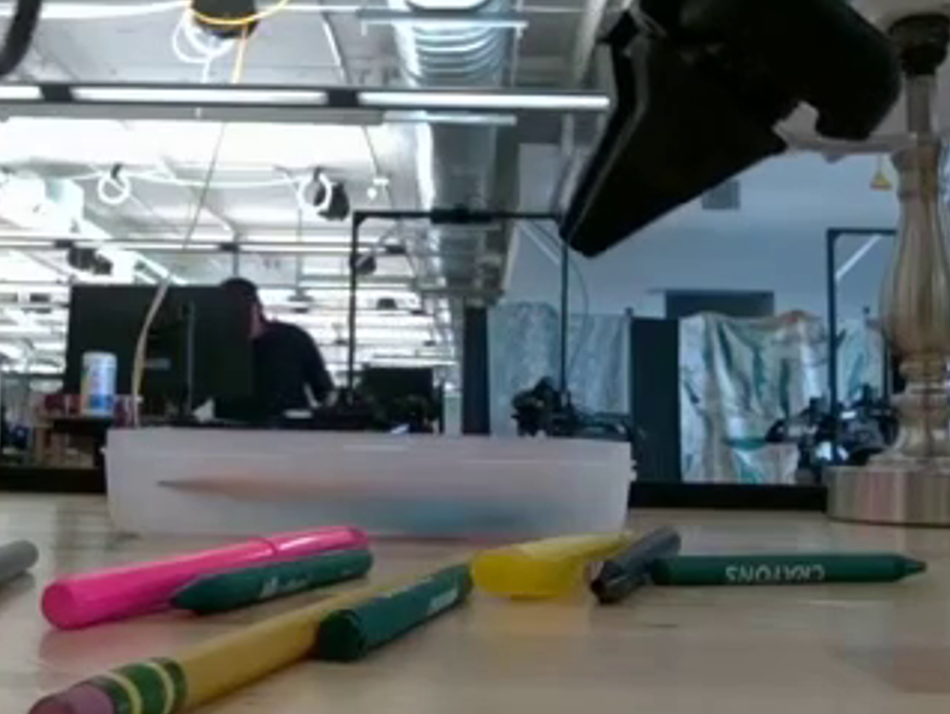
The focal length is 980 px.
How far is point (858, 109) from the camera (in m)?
0.27
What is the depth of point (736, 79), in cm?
31.7
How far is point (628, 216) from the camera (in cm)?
35.3
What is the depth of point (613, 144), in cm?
37.9
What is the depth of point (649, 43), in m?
0.32
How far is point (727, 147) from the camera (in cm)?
33.6
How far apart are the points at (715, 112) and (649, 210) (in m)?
0.04
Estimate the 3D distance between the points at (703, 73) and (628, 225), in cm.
6.1
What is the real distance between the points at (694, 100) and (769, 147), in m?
0.03
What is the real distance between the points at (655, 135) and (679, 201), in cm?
2.5
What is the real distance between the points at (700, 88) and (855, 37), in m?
0.06
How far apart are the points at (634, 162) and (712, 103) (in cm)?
3.5
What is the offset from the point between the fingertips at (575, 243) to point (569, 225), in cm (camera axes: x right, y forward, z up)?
-0.1, 0.9, 0.8
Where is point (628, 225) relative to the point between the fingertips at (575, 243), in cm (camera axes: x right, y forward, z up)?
1.7, -2.0, 0.4
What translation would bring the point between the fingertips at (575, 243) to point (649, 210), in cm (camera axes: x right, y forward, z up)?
2.4, -2.3, 0.9
